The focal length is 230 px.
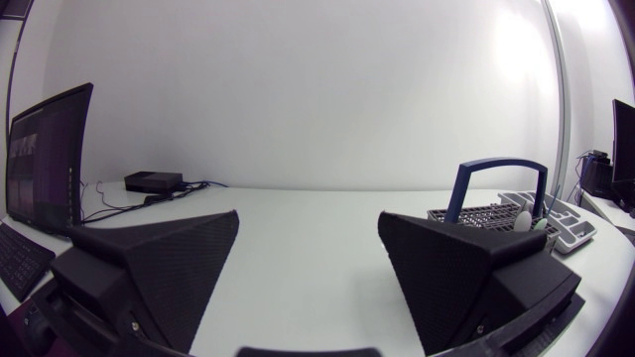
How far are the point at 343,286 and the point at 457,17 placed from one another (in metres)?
1.046

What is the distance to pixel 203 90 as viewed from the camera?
0.758 meters

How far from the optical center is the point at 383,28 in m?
0.685

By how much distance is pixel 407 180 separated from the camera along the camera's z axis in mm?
795

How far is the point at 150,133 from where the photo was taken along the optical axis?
2.626 ft

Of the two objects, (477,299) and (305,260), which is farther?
(305,260)

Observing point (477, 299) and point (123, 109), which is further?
point (123, 109)

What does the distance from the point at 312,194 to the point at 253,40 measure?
593 mm

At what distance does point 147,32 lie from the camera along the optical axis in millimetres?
705

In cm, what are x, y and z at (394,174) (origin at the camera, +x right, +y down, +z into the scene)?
(32.0, 4.5, 79.2)

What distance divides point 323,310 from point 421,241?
10.37 inches

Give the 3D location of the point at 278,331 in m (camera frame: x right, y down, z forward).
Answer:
(-0.037, 0.213, 0.221)

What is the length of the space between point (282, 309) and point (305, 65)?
2.334 ft

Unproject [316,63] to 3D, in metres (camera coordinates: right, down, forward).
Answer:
(0.027, -0.338, 0.726)

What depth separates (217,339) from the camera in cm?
19.4

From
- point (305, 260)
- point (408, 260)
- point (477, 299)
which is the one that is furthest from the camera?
point (305, 260)

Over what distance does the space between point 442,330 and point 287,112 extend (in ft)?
2.497

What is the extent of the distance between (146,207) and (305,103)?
0.631 m

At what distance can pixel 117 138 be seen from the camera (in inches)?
31.99

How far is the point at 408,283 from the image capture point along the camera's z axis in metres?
0.073

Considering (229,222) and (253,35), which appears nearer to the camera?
(229,222)

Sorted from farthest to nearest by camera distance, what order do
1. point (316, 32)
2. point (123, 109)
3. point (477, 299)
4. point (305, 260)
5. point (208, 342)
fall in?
1. point (123, 109)
2. point (316, 32)
3. point (305, 260)
4. point (208, 342)
5. point (477, 299)

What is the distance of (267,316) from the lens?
0.246 m
